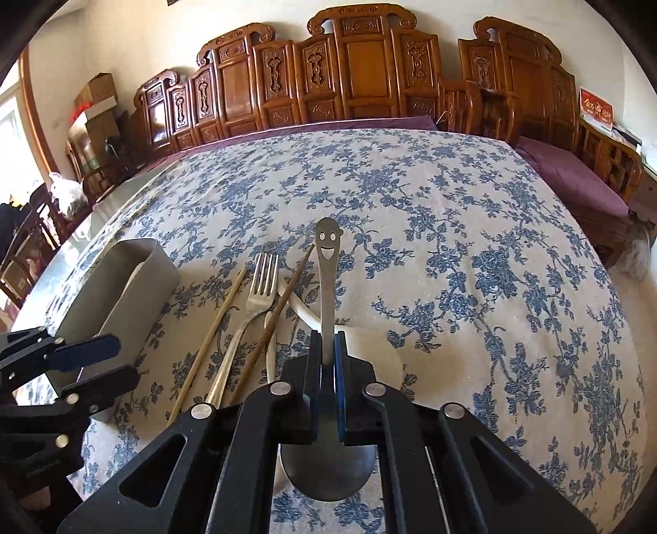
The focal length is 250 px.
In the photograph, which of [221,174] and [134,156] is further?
[134,156]

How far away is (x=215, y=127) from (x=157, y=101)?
629 mm

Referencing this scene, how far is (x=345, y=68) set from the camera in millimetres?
890

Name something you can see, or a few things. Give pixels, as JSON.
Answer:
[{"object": "smiley-face metal spoon", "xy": [326, 250]}]

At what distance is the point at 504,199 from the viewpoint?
281mm

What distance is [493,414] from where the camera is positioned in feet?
0.41

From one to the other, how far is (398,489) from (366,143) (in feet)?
1.74

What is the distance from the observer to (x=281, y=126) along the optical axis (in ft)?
3.74

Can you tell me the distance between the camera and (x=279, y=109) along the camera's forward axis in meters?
1.08

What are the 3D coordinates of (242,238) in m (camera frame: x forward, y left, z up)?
(0.294, 0.104, 0.048)

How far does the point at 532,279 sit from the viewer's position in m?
0.19

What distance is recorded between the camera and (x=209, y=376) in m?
0.18

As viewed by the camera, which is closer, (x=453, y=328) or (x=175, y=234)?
(x=453, y=328)

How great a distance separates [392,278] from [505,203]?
0.722ft

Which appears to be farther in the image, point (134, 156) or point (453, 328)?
point (134, 156)

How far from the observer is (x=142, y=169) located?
50.75 inches

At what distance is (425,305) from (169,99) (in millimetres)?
1895

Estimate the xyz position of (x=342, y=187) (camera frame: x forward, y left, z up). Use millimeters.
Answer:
(340, -21, 127)
